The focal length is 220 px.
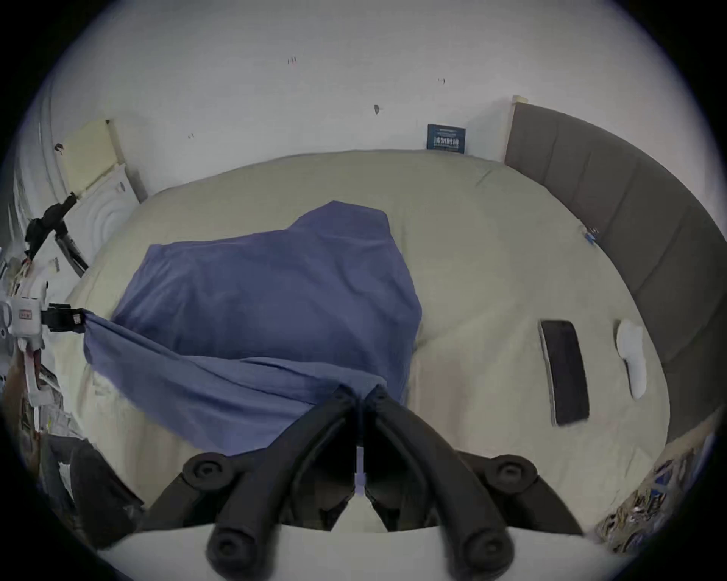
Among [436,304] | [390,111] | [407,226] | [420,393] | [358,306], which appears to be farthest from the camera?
[390,111]

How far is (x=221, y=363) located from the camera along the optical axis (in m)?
0.174

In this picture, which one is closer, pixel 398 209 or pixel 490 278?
pixel 490 278

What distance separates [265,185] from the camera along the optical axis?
573mm

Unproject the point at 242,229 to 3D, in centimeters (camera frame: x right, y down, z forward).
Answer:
(-25.8, -13.1, 40.3)

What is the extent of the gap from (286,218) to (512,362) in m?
0.466

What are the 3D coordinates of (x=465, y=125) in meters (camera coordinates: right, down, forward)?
(0.445, -0.726, 0.686)

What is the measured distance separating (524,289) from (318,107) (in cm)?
97.7

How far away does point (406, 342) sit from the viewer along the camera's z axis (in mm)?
218

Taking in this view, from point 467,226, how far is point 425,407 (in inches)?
12.74

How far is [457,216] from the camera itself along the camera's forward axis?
38.7 cm

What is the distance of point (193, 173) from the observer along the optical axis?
0.856 meters

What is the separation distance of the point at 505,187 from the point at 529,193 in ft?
0.247

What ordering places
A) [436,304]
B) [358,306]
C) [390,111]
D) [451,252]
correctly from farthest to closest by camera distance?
1. [390,111]
2. [451,252]
3. [436,304]
4. [358,306]

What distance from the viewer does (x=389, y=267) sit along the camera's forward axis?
266mm

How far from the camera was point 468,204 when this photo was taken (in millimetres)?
418

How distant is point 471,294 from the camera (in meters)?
0.269

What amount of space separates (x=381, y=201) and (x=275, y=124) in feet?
2.495

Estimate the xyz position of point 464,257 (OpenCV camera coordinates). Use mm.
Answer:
(158, -53, 312)

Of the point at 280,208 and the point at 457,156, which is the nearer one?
the point at 280,208

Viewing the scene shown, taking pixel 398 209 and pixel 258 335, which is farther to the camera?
pixel 398 209

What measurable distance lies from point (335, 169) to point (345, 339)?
0.595m

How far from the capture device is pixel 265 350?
0.204 metres
